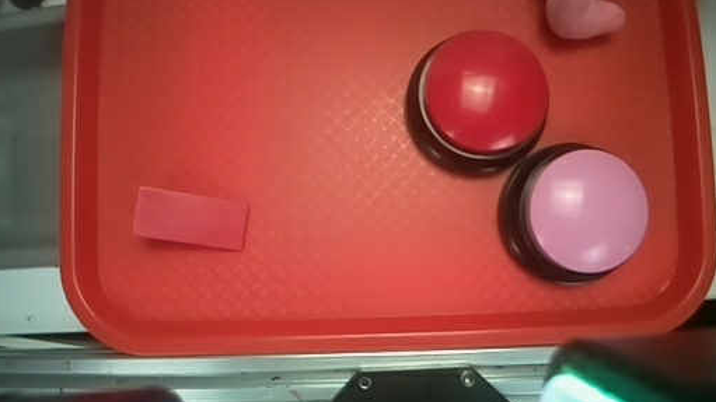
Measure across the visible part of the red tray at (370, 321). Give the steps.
Physical size ≈ 41.1 cm
Edges: (62, 130), (709, 130)
Size in pixels = 709 - 62 = 647 px
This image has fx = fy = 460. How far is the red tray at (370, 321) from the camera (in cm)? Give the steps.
Distance from the camera = focal length · physical size / size in pixels = 460 · 41.1 / 647 = 29.2 cm
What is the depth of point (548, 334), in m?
0.28
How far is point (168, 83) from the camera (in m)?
0.29
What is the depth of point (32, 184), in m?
0.29
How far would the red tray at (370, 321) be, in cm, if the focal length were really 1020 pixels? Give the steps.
Distance from the camera = focal length · physical size / size in pixels = 1020 · 41.1 / 647 = 64.8 cm
